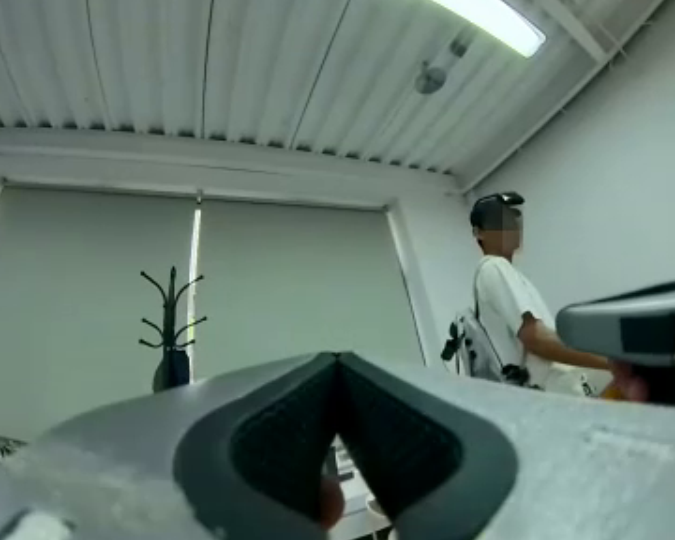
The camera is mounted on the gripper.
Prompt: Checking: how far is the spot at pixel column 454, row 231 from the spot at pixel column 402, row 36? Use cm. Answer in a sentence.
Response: Measured point to point, the spot at pixel column 454, row 231 and the spot at pixel column 402, row 36 are 184.4 centimetres apart.

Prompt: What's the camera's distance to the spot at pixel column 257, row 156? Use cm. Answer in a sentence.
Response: Seen from the camera, the spot at pixel column 257, row 156 lies at a depth of 201.3 centimetres.

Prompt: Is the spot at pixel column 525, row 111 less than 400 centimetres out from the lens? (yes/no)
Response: yes

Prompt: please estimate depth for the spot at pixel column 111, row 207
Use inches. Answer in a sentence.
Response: Looking through the camera, the spot at pixel column 111, row 207 is about 67.3 inches away.

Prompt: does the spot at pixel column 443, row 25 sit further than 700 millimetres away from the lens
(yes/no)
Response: yes

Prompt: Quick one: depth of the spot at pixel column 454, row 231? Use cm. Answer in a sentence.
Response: The spot at pixel column 454, row 231 is at a depth of 264.4 centimetres.

